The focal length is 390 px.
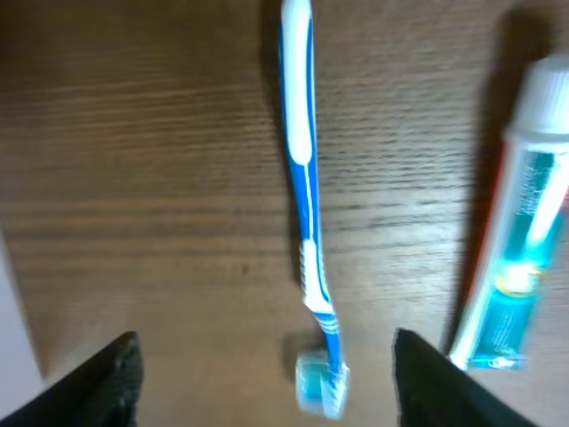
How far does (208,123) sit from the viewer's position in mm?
128

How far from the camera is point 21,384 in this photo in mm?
174

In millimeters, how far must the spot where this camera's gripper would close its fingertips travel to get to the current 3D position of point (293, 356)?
106

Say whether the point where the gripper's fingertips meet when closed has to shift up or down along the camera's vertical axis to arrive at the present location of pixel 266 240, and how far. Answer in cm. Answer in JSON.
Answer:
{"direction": "up", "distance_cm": 2.4}

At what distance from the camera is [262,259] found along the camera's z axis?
16.0cm

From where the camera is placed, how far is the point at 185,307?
0.567 feet

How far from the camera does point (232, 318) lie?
0.583 feet

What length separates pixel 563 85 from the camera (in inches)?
4.22

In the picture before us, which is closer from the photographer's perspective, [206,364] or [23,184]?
[23,184]

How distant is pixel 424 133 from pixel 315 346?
113mm

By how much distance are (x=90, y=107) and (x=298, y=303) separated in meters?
0.115

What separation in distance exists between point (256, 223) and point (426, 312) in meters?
0.091

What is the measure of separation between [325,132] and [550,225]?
79mm

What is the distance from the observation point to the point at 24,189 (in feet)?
0.451

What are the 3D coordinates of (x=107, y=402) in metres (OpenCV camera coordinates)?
(-0.035, 0.038, 0.074)

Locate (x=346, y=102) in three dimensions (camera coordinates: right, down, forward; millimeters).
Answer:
(20, -36, 127)

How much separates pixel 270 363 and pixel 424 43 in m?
0.158

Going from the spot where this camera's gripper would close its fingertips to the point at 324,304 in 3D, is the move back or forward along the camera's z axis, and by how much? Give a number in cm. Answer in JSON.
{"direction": "forward", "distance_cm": 6.5}

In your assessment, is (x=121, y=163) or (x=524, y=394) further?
(x=524, y=394)

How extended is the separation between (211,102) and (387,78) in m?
0.056

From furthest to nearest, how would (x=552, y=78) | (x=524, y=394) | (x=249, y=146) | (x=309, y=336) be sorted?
(x=524, y=394), (x=309, y=336), (x=249, y=146), (x=552, y=78)

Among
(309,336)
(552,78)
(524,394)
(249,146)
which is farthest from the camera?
(524,394)

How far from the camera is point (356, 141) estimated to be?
0.134 metres

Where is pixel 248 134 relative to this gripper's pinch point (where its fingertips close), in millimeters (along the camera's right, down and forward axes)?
(-6, -61, 36)

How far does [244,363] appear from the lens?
0.641ft

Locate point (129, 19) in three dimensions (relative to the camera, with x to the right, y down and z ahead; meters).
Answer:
(-0.046, -0.057, 0.110)

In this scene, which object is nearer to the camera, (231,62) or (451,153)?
(231,62)
